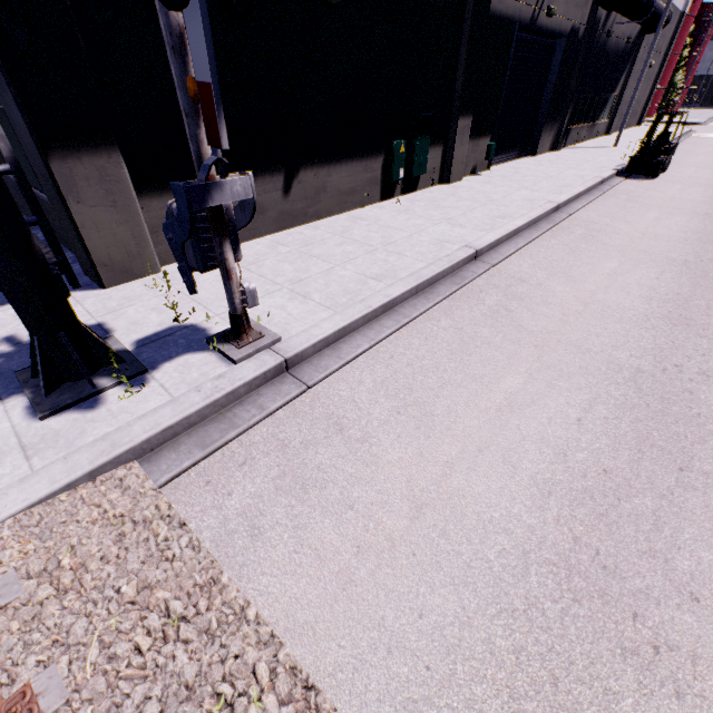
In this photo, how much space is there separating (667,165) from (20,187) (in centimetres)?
2177

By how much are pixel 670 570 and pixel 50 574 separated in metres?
4.53

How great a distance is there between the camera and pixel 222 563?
2.75 metres

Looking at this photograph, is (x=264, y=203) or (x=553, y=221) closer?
(x=264, y=203)

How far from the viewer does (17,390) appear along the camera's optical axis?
3.94 meters

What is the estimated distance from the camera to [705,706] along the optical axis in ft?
6.94

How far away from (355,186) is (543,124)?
42.8ft

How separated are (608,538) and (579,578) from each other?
49 centimetres

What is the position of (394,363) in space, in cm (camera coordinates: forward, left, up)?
(476, -51, -10)

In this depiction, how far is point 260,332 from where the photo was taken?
4566 mm

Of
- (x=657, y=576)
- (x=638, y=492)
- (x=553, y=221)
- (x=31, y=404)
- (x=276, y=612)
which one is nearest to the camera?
(x=276, y=612)

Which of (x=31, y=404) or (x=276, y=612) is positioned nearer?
(x=276, y=612)

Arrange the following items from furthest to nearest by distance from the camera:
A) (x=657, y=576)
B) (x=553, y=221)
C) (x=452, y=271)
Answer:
(x=553, y=221) → (x=452, y=271) → (x=657, y=576)

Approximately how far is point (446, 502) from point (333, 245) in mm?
5884

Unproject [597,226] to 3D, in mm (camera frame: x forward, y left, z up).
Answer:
(9508, -6433, 3461)

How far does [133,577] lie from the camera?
2531 mm

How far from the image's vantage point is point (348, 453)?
3580 mm

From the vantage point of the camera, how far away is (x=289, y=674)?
7.14 feet

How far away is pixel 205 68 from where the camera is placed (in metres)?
2.75

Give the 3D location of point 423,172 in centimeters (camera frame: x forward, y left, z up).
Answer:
(1115, -211, 577)

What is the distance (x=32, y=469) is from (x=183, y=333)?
2.22 meters

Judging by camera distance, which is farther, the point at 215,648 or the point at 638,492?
the point at 638,492

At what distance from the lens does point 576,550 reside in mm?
2830
